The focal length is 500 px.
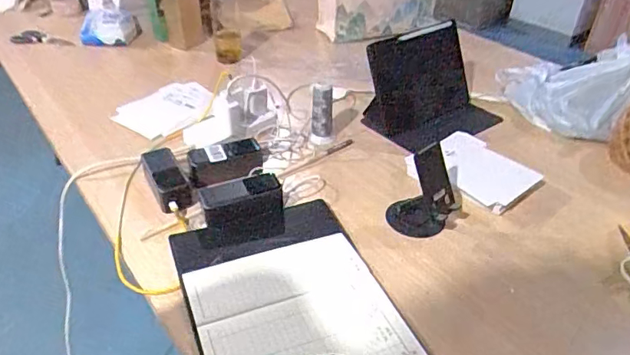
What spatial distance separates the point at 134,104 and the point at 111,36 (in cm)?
55.0

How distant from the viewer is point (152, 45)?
1.528 m

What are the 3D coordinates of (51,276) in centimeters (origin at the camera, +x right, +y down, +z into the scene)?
(-100.1, 37.7, 187.1)

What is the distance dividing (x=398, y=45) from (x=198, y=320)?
28.45 inches

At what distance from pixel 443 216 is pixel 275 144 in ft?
1.277

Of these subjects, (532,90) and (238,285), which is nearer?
(238,285)

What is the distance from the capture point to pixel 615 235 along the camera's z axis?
82.5 centimetres

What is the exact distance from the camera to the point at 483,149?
3.129 feet

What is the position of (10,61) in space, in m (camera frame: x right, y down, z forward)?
(-0.918, -0.349, 1.489)

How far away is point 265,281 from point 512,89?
82.3 centimetres

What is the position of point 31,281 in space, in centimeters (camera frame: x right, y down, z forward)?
(-108.8, 39.8, 188.9)

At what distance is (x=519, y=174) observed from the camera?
91.3 cm

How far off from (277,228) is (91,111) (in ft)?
2.275

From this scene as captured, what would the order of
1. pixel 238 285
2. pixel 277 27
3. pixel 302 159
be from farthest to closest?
pixel 277 27 → pixel 302 159 → pixel 238 285

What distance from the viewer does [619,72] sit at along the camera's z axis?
1.022 metres

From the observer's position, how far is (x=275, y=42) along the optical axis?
153.8 centimetres

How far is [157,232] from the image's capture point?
79.3cm

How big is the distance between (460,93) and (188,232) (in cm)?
76.1

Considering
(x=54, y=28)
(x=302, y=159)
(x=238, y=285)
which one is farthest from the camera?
(x=54, y=28)

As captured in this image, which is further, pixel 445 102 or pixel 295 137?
pixel 445 102

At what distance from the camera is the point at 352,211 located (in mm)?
863

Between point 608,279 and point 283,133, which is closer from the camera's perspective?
point 608,279

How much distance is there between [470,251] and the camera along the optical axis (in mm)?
775
